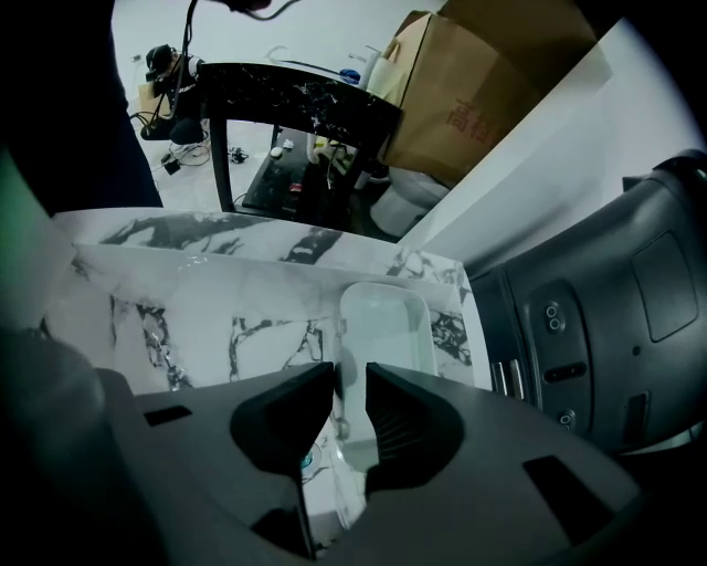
which nearer the surface at (482, 182) vs the surface at (253, 154): The surface at (482, 182).
the surface at (462, 314) z distance from camera: 13 centimetres.
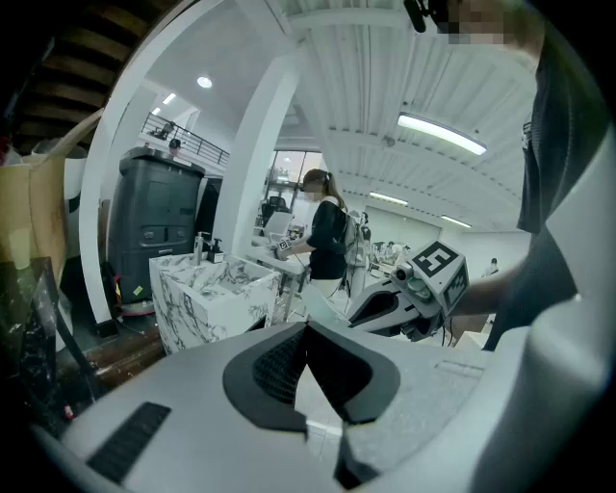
which nearer the surface at (409, 336) vs the surface at (261, 180): The surface at (409, 336).
the surface at (328, 333) z distance from camera: 8 centimetres.
